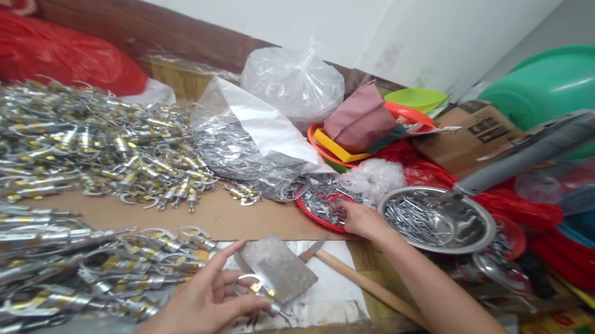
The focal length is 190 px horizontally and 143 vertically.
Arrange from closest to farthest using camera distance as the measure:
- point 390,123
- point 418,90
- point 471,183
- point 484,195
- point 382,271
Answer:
point 471,183 → point 382,271 → point 390,123 → point 484,195 → point 418,90

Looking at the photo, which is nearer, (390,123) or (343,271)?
(343,271)

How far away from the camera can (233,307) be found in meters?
0.160

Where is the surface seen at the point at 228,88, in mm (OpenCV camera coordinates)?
(-138, -208, 417)

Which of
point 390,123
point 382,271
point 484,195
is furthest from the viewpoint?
point 484,195

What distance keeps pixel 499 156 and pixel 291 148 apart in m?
0.333

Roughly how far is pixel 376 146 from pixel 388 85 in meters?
0.338

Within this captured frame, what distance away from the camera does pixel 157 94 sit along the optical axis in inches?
24.61

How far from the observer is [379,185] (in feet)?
1.531

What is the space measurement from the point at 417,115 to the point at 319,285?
0.526 metres

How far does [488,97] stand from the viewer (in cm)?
49.6

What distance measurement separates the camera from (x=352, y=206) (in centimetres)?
34.6

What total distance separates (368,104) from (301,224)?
0.363 meters

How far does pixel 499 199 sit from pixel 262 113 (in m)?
0.638

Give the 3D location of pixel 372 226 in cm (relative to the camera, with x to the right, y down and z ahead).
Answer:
(12.6, 13.3, 30.0)

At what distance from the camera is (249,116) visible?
1.482 feet

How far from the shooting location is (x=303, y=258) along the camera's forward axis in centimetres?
29.3

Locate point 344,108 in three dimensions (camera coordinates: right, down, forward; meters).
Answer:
(0.114, -0.185, 0.482)

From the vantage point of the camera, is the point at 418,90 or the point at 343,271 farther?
the point at 418,90

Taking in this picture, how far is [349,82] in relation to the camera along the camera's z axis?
2.323 ft

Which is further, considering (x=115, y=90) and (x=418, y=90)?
(x=418, y=90)

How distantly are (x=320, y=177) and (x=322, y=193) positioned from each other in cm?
6.1

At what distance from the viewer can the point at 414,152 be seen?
54.9cm
